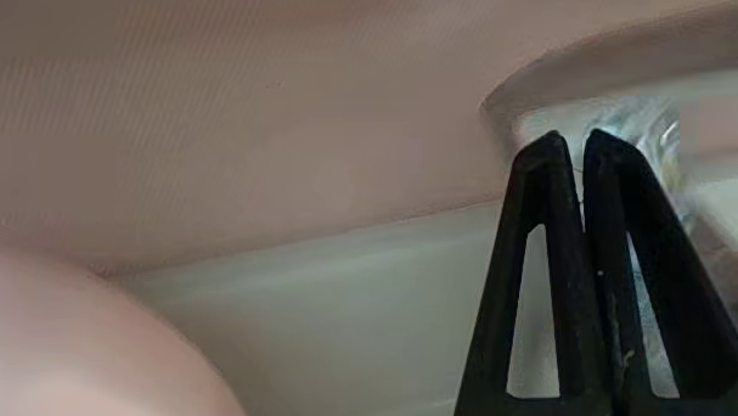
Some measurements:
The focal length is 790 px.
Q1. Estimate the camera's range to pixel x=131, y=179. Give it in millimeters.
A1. ~233 mm

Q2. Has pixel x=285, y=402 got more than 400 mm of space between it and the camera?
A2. nope

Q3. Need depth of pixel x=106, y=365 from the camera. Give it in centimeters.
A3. ~16.0 cm

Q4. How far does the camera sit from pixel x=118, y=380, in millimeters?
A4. ~162 mm

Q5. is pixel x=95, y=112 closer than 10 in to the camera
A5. yep

